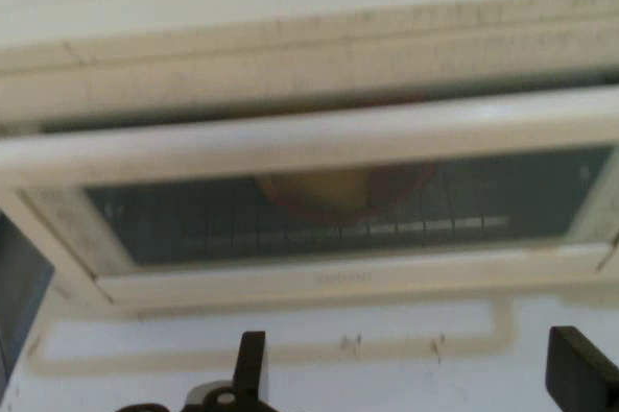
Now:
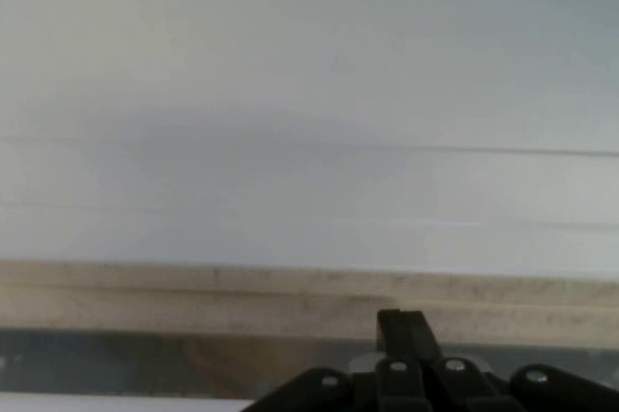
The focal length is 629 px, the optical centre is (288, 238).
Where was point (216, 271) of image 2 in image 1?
[276, 30]
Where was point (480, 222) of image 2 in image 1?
out of view
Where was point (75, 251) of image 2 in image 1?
[171, 28]
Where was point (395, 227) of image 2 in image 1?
out of view
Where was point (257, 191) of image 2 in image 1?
out of view
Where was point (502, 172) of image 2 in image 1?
out of view
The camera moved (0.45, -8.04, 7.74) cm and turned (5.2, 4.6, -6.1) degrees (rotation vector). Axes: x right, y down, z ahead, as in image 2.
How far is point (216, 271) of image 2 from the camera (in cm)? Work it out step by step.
Match in image 1: (276, 30)
Lens distortion: small
Without the rotation = (276, 30) rotated by (-5.2, -4.6, 6.1) degrees = (245, 88)
Parallax in y = 88 - 271 = -183 px
Pixels from centre = 88 - 238 = -150 px
Depth = (focal length * move down - pixels from centre * move ahead) / parallax = (629 * (-8.04) - (-150) * 7.74) / (-183) = (-5057.16 - (-1161)) / (-183) = -3896.16 / (-183) = 21.3 cm
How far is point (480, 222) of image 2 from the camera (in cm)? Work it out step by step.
Match in image 1: out of view, so can't triangulate
Estimated depth ≈ 22.8 cm
